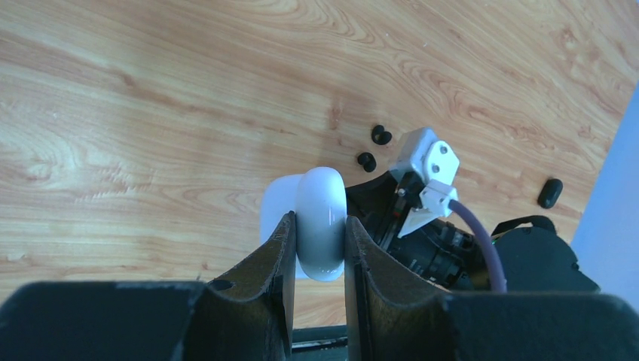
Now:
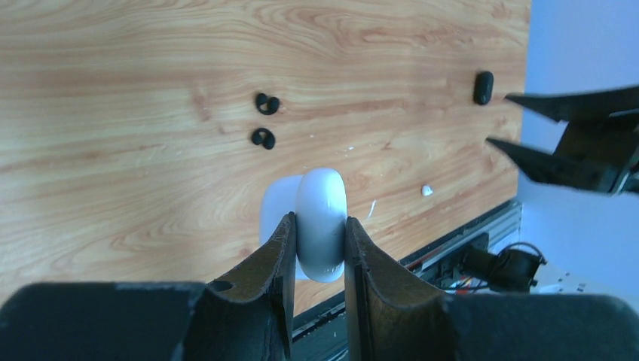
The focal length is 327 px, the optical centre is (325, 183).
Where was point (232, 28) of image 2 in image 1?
[380, 68]
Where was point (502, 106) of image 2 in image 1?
[561, 216]
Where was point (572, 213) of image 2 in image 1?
hidden
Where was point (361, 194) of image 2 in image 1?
hidden
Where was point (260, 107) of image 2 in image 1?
[374, 135]
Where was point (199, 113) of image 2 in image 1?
[331, 122]
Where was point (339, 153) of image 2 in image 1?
hidden
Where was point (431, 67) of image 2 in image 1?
[512, 157]
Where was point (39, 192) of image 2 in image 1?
[204, 135]
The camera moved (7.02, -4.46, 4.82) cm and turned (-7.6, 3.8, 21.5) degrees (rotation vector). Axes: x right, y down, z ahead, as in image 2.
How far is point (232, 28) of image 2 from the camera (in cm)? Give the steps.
In image 1: (380, 68)
Lens distortion: small
Without the rotation = (380, 68) rotated by (7.6, -3.8, -21.5) degrees = (304, 9)
Parallax in x = 304 - 232 = 72 px
Pixels from centre = 304 - 325 = -21 px
Depth = (focal length * move right - pixels from centre * move ahead) / parallax = (327 * 7.02 - (-21) * 4.82) / 72 = (2295.54 - (-101.22)) / 72 = 2396.76 / 72 = 33.3 cm
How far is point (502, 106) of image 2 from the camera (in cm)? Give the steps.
In image 1: (561, 216)
Lens distortion: small
Without the rotation = (561, 216) rotated by (7.6, -3.8, -21.5) degrees = (521, 91)
Parallax in x = 521 - 502 = 19 px
Pixels from centre = 521 - 325 = 196 px
Depth = (focal length * move right - pixels from centre * move ahead) / parallax = (327 * 7.02 - 196 * 4.82) / 19 = (2295.54 - 944.72) / 19 = 1350.82 / 19 = 71.1 cm
